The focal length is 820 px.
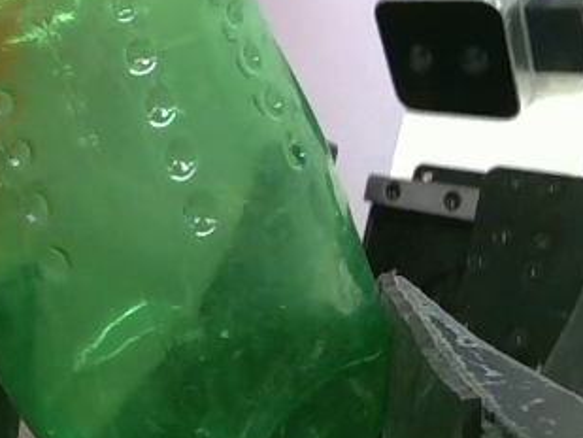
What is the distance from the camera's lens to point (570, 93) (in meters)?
0.240

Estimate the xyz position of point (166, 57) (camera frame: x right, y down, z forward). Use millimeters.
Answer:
(-15, -20, 99)

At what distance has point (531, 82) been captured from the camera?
0.243 metres

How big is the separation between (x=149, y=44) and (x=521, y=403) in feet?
0.193

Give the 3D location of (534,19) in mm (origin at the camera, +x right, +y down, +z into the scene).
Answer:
(68, -56, 231)

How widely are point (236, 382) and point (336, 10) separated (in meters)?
0.691

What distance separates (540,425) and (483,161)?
0.177 m

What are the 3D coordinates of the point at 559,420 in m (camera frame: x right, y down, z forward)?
(0.027, 0.020, 0.084)

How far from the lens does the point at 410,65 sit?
252mm

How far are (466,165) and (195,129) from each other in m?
0.166

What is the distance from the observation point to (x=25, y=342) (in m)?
0.102

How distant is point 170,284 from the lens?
103 millimetres

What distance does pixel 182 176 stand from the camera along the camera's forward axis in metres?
0.101

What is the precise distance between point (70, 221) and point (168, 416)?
0.093 feet

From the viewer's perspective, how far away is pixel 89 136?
0.097 meters

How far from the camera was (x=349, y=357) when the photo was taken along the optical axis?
117 mm

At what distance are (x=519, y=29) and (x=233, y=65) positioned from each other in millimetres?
149

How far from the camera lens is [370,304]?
12.3cm
